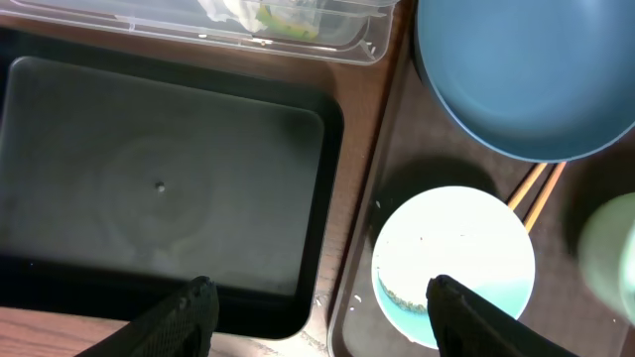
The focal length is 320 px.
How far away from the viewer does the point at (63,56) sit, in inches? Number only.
9.7

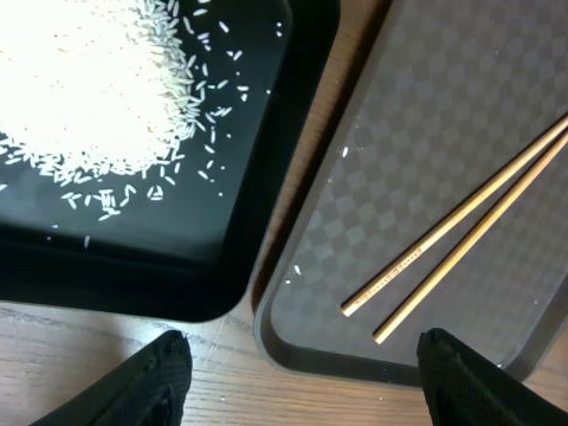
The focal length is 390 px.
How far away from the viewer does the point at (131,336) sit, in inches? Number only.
9.7

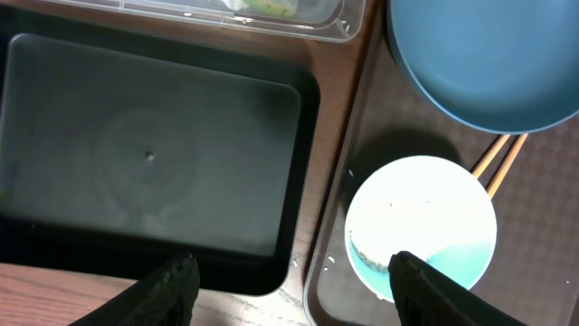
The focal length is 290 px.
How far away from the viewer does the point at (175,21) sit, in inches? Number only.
10.0

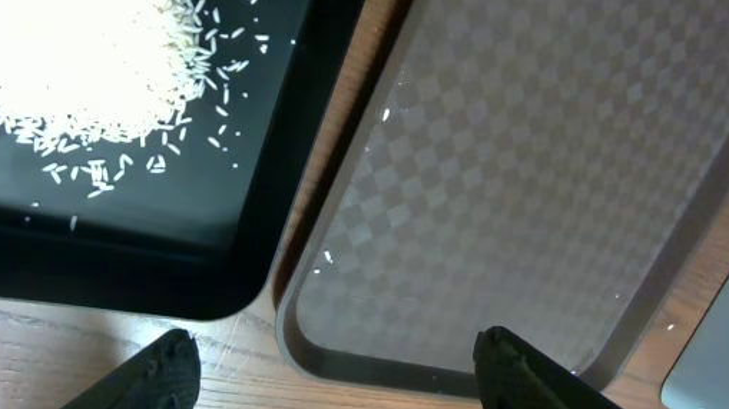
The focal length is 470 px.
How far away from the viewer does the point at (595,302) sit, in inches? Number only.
14.6

